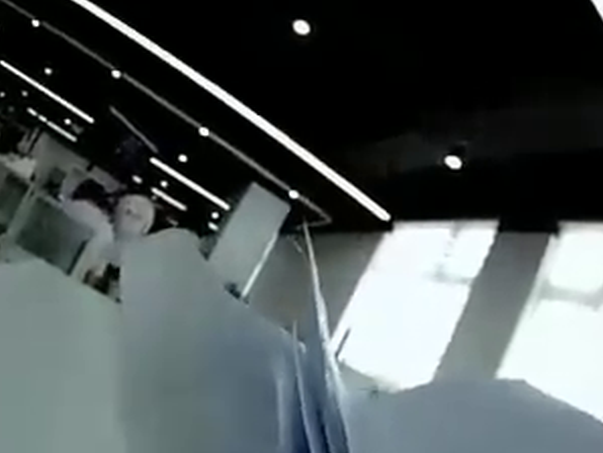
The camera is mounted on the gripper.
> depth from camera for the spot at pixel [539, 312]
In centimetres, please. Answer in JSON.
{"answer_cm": 283}
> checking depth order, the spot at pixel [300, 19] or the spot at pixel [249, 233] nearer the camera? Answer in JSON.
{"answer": "spot at pixel [300, 19]"}
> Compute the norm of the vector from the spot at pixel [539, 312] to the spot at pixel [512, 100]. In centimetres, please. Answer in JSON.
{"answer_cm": 162}
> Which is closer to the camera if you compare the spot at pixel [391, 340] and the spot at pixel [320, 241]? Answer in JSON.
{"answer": "spot at pixel [391, 340]"}
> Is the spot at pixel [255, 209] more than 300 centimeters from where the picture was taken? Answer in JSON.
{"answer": true}
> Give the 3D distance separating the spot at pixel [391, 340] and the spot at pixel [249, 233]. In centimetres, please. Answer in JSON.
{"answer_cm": 295}
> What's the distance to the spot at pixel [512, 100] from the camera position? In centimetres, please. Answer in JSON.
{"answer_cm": 263}
